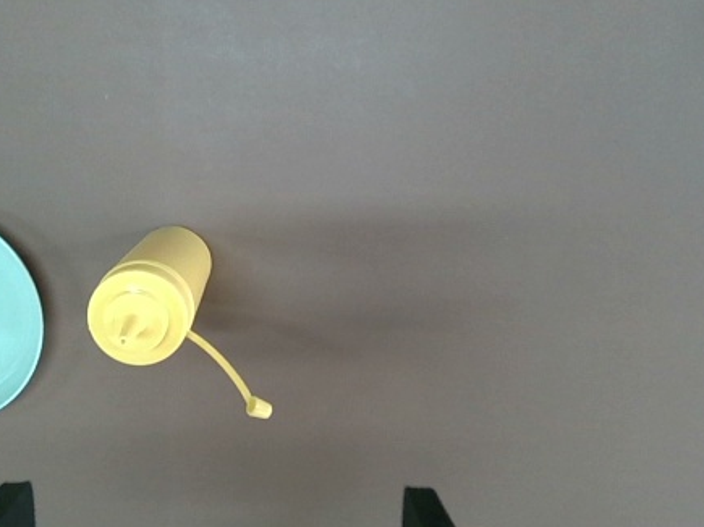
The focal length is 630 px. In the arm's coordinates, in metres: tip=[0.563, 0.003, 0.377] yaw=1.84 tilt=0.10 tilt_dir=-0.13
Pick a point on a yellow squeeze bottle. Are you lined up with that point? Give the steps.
Yellow squeeze bottle: at (141, 311)
Where the gripper would land: (265, 251)
Error right in the picture ≈ -0.069 m
Error up in the picture ≈ -0.007 m
Picture right, in the arm's axes = (cos(yaw), sin(yaw)) = (cos(1.84), sin(1.84)) = (-0.266, 0.964)
Picture up, in the arm's axes = (-sin(yaw), cos(yaw)) = (-0.964, -0.266)
Move = error right × picture right + error up × picture up = -0.069 × (-0.266, 0.964) + (-0.007) × (-0.964, -0.266) = (0.025, -0.065) m
Goal = tip + move = (0.563, 0.003) + (0.025, -0.065) = (0.588, -0.062) m
Distance to move = √(0.025² + (-0.065)²) = 0.070 m
Lined up (within 0.02 m)? 0.070 ≥ 0.02, so no
